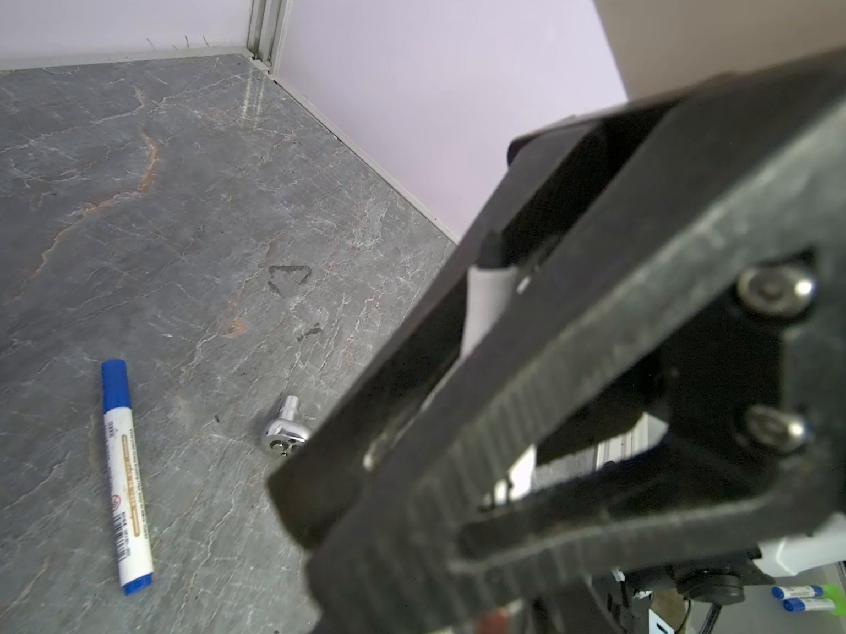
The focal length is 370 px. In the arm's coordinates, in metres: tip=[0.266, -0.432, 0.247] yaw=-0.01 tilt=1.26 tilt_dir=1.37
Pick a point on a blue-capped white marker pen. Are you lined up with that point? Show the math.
Blue-capped white marker pen: pixel (125, 480)
Spot straight below the gripper: (453, 524)
Error right in the image ≈ -0.108 m
Error up in the image ≈ 0.056 m
Image right, in the arm's axes = (cos(yaw), sin(yaw)) = (cos(-0.01), sin(-0.01)) = (1.000, -0.010)
Image up, in the arm's axes = (-sin(yaw), cos(yaw)) = (0.010, 1.000)
Move = error right * image right + error up * image up = -0.108 * (1.000, -0.010) + 0.056 * (0.010, 1.000) = (-0.107, 0.057) m
Goal = tip + move = (0.266, -0.432) + (-0.107, 0.057) = (0.159, -0.375) m
Distance to move = sqrt((-0.107)^2 + 0.057^2) = 0.121 m
Lined up (within 0.02 m)? 0.121 >= 0.02, so no
